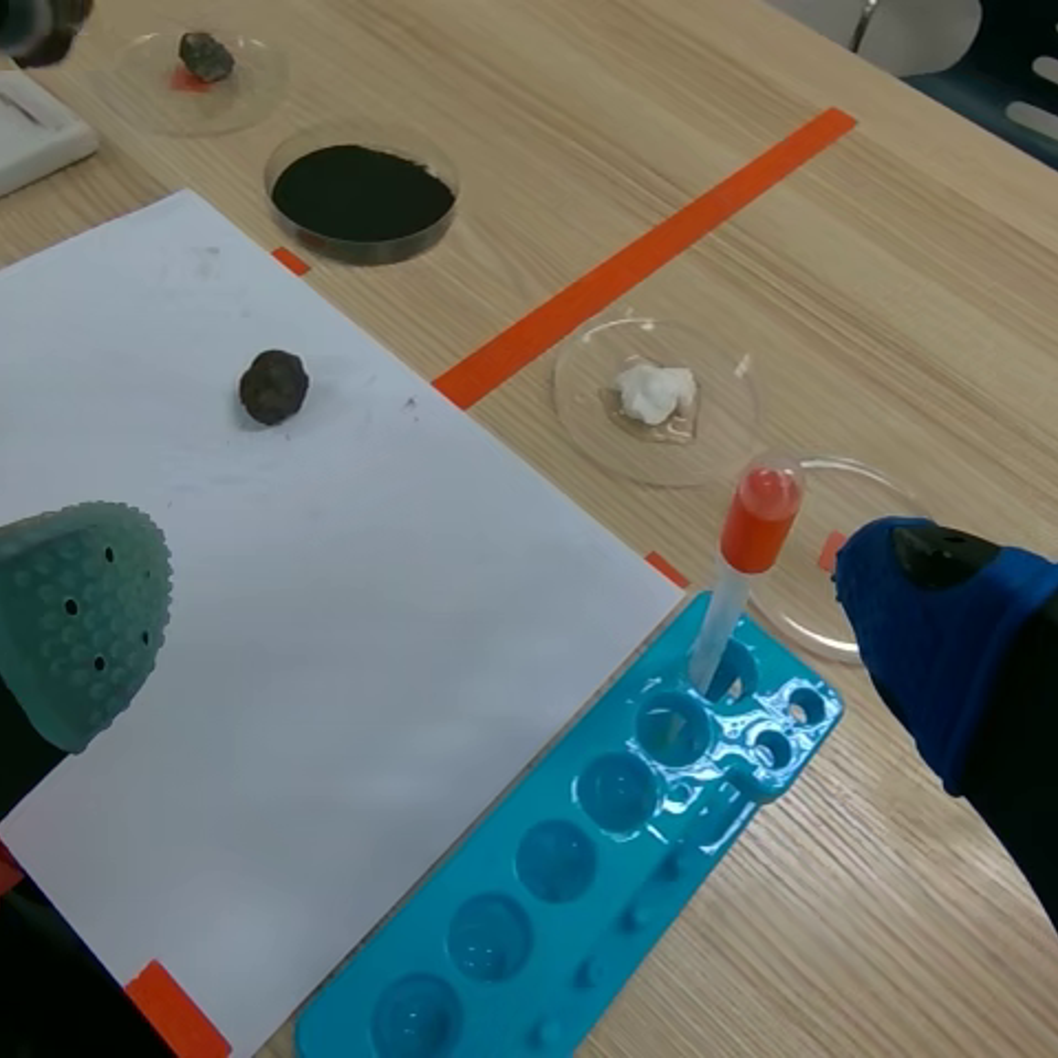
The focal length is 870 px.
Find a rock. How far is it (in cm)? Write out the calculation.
Position in the image: (274, 386)
Edge pixels: (255, 422), (290, 353)
Span in the image = sqrt((290 - 255)**2 + (422 - 353)**2) = 77 px
True span ~ 3.0 cm
Distance = focal length * true span / span in the image = 870 * 3.0 / 77 = 33.9 cm
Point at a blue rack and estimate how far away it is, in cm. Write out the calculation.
Position in the image: (530, 904)
Edge pixels: (496, 806), (649, 952)
Span in the image = sqrt((649 - 496)**2 + (952 - 806)**2) = 211 px
True span ~ 6.1 cm
Distance = focal length * true span / span in the image = 870 * 6.1 / 211 = 25.2 cm
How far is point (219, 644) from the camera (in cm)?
29.0
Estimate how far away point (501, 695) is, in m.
0.296
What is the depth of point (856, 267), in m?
0.440
